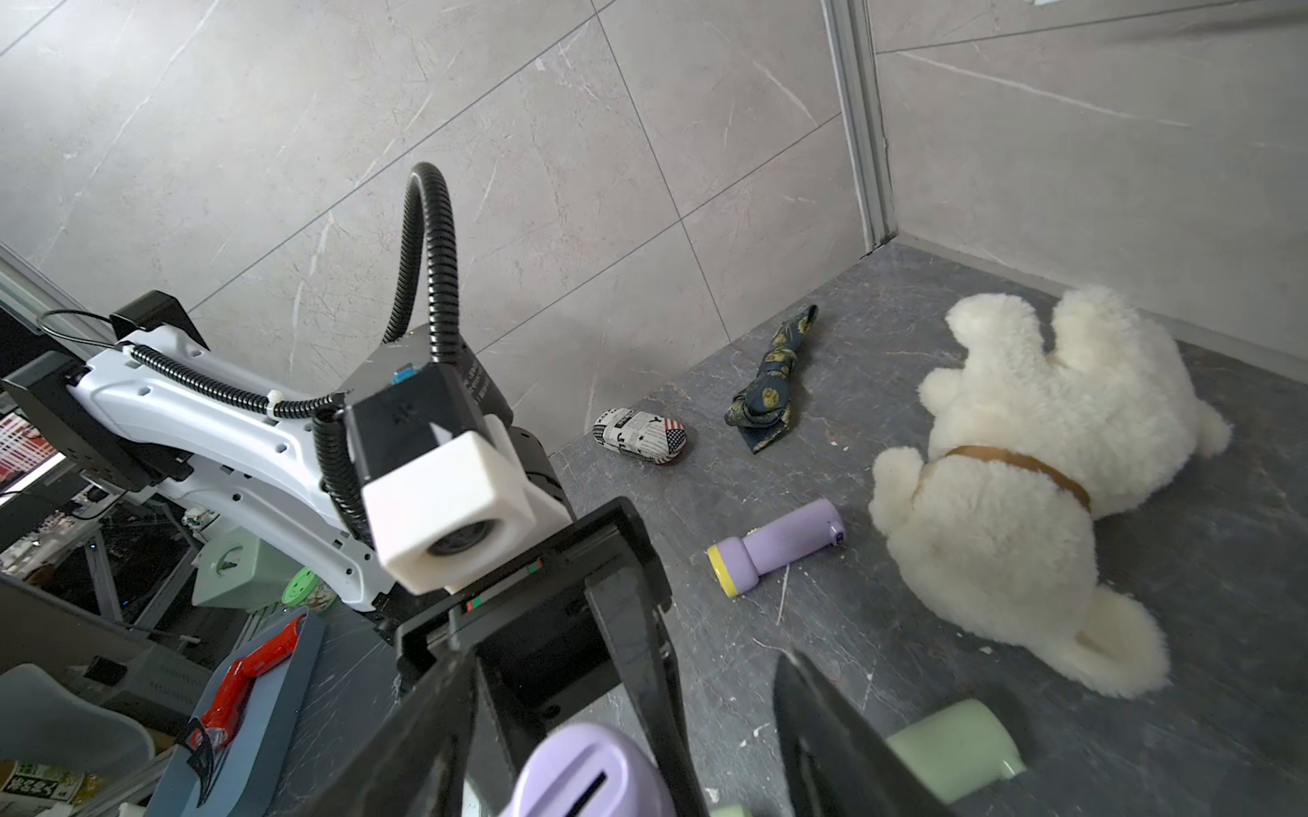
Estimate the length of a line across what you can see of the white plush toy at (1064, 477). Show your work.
Actual size: about 22.1 cm
Opposite edges: (989, 637), (1141, 317)
Apparent size = sqrt((1141 - 989)^2 + (637 - 317)^2) = 354 px
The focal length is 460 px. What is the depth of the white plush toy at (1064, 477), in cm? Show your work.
Distance from the camera = focal length * actual size / apparent size = 460 * 22.1 / 354 = 28.7 cm
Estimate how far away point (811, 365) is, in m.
0.59
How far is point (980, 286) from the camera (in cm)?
54.2
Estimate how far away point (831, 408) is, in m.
0.53
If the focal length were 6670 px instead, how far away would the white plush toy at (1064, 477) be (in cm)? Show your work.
Distance from the camera = focal length * actual size / apparent size = 6670 * 22.1 / 354 = 416.4 cm
